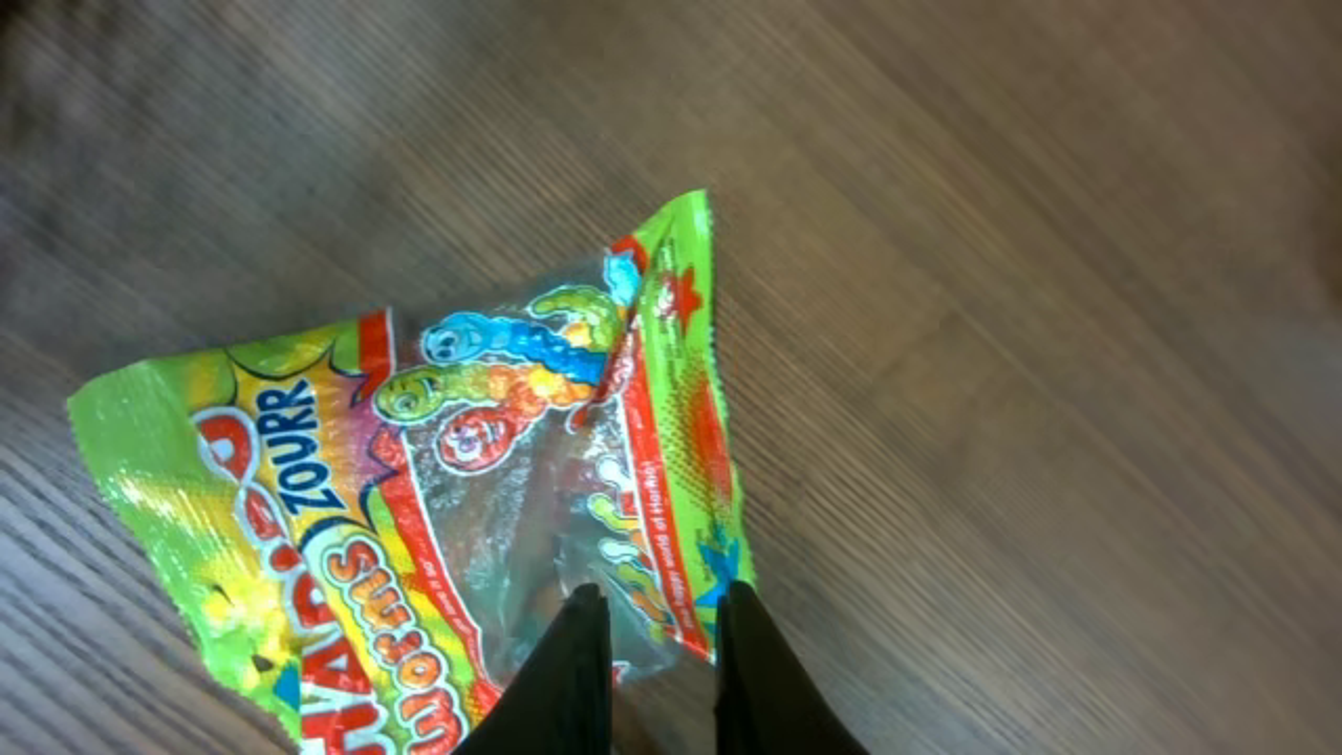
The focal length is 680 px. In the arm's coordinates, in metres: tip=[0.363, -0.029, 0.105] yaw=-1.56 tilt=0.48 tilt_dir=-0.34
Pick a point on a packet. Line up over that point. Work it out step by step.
Packet: pixel (374, 489)
Where the gripper would land: (602, 491)
Error right in the image ≈ -0.064 m
Error up in the image ≈ 0.002 m
Image right, in the arm's axes = (cos(yaw), sin(yaw)) = (cos(-1.56), sin(-1.56)) = (0.011, -1.000)
Image up, in the arm's axes = (-sin(yaw), cos(yaw)) = (1.000, 0.011)
Move = error right * image right + error up * image up = -0.064 * (0.011, -1.000) + 0.002 * (1.000, 0.011) = (0.001, 0.064) m
New position = tip + move = (0.363, -0.029) + (0.001, 0.064) = (0.364, 0.035) m
Distance to move = sqrt(0.001^2 + 0.064^2) = 0.064 m
Already lined up (within 0.02 m)? 0.064 >= 0.02, so no
